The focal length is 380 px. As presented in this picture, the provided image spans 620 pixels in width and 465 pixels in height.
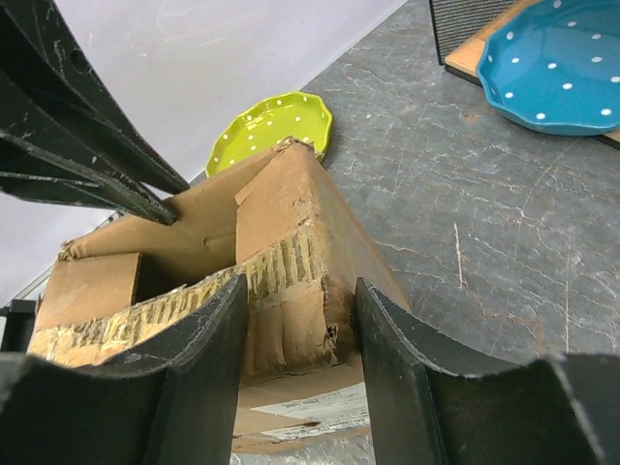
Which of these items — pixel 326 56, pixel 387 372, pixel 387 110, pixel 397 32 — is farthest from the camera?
pixel 326 56

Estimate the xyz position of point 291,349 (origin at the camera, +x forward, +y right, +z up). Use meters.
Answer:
(0.126, -0.006, -0.039)

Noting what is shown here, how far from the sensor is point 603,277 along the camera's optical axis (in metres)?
0.285

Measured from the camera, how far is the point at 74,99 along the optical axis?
0.518ft

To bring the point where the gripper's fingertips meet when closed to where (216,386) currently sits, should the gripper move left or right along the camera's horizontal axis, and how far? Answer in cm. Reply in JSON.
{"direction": "left", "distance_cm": 2.0}

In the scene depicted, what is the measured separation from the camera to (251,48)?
587 millimetres

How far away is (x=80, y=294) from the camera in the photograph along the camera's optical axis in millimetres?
190

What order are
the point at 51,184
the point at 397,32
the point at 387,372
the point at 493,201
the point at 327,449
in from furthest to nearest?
1. the point at 397,32
2. the point at 493,201
3. the point at 327,449
4. the point at 51,184
5. the point at 387,372

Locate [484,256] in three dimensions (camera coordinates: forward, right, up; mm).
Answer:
(333, 156, -20)

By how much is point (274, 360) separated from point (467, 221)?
0.936 feet

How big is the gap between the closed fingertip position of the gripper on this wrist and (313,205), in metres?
0.033

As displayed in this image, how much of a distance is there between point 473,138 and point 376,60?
218 mm

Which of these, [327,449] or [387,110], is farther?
[387,110]

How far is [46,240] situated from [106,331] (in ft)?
1.829

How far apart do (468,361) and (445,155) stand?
1.218 feet

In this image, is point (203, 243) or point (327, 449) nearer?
point (203, 243)

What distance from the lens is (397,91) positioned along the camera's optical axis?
49.0 centimetres

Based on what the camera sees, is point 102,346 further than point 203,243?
No

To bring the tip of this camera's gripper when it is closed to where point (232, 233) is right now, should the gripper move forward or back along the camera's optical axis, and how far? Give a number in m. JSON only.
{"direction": "forward", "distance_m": 0.065}

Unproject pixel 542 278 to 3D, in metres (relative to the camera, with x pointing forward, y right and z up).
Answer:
(0.303, 0.189, -0.036)

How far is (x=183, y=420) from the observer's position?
6.8cm

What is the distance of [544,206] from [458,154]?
0.103 metres

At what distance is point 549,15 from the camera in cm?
40.1

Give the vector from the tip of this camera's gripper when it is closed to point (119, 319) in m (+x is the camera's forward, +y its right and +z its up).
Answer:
(0.023, -0.084, -0.018)

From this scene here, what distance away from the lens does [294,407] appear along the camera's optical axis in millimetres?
171

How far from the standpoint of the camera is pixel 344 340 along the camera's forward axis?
12.4 centimetres
